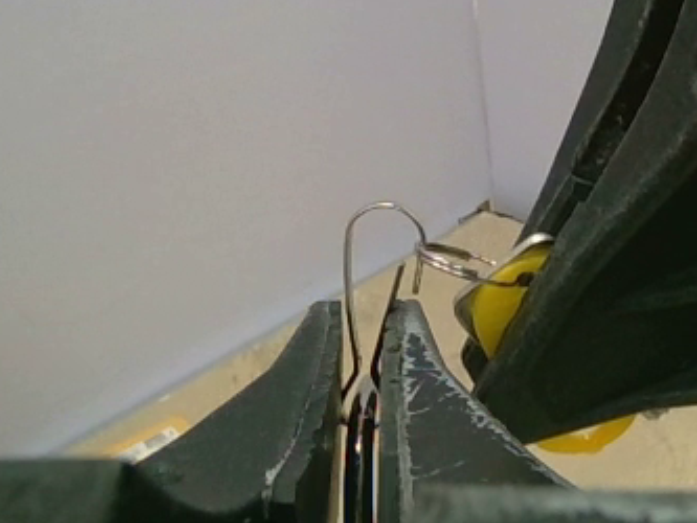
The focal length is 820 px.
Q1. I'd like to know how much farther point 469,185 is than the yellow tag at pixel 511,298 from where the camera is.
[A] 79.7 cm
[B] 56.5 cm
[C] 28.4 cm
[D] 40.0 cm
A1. [A] 79.7 cm

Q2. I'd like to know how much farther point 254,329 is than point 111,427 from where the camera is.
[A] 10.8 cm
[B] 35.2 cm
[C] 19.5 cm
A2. [A] 10.8 cm

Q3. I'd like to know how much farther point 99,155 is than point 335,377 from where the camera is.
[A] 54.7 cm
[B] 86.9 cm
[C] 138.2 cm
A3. [A] 54.7 cm

